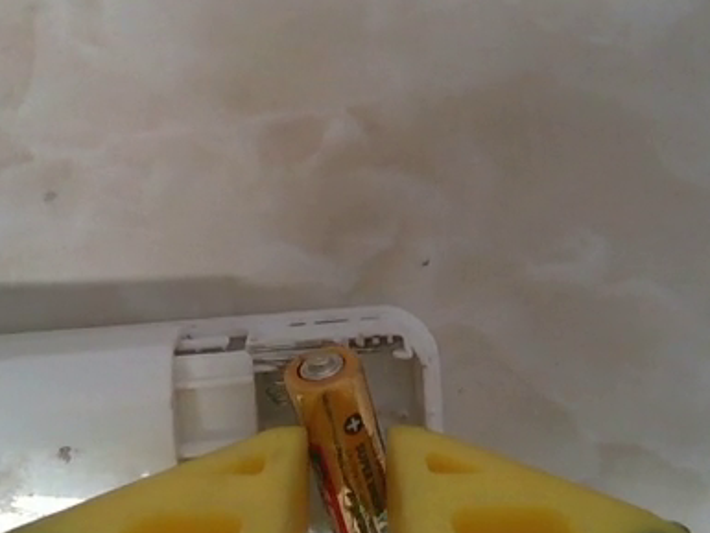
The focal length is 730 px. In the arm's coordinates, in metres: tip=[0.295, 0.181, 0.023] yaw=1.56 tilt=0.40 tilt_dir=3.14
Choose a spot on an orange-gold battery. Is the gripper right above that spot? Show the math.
Orange-gold battery: at (325, 379)
Spot straight below the gripper: (348, 462)
Error right in the picture ≈ -0.003 m
Error up in the picture ≈ 0.011 m
Picture right, in the arm's axes = (cos(yaw), sin(yaw)) = (cos(1.56), sin(1.56)) = (0.011, 1.000)
Picture up, in the arm's axes = (-sin(yaw), cos(yaw)) = (-1.000, 0.011)
Move = error right × picture right + error up × picture up = -0.003 × (0.011, 1.000) + 0.011 × (-1.000, 0.011) = (-0.011, -0.003) m
New position = tip + move = (0.295, 0.181) + (-0.011, -0.003) = (0.284, 0.178) m
Distance to move = √((-0.011)² + (-0.003)²) = 0.011 m
Lined up (within 0.02 m)? 0.011 < 0.02, so yes
